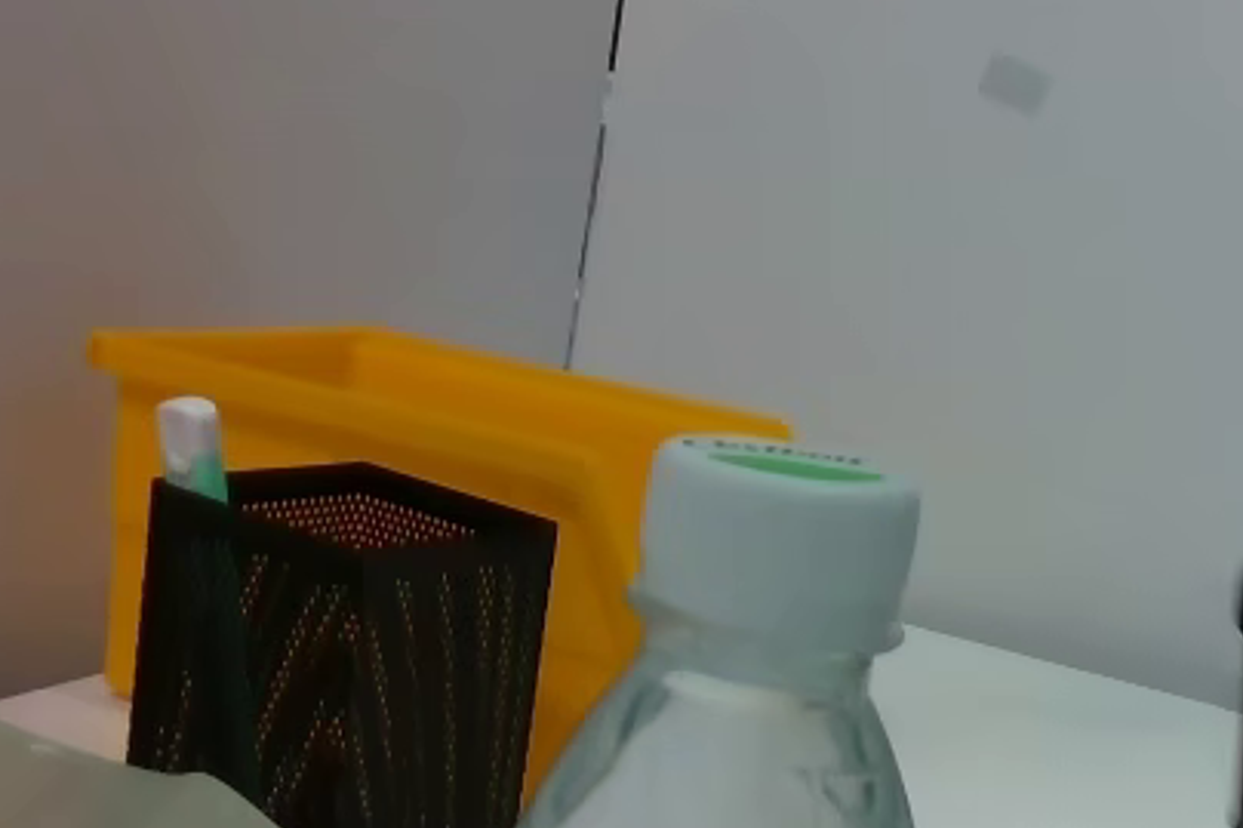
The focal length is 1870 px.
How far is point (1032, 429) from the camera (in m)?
0.894
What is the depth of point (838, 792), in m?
0.212
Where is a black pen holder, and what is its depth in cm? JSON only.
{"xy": [343, 678], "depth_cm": 43.1}
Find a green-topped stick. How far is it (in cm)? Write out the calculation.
Location: (195, 438)
Edge pixels: (186, 397), (195, 492)
Apparent size = sqrt((195 - 186)**2 + (492 - 397)**2) = 95 px
True size ~ 2.4 cm
Distance = focal length * true size / apparent size = 1870 * 2.4 / 95 = 47.2 cm
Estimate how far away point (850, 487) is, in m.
0.209
